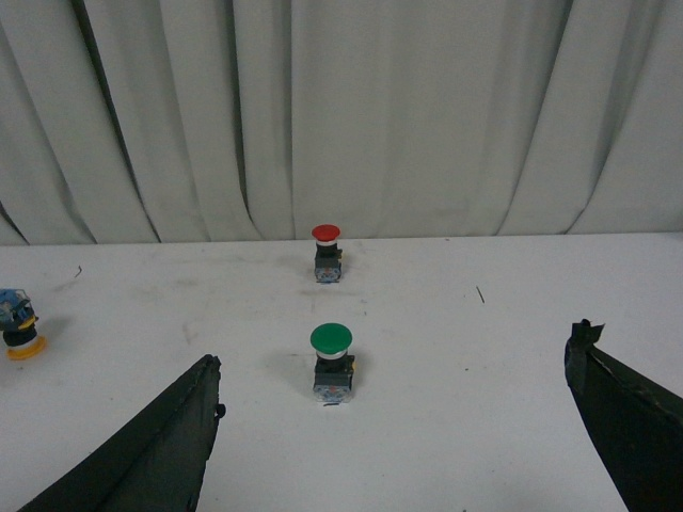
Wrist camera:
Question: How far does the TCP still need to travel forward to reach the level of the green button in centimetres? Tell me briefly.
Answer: Estimated 21.7 cm.

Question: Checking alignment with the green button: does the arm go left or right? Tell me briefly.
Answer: Left, judging by the image.

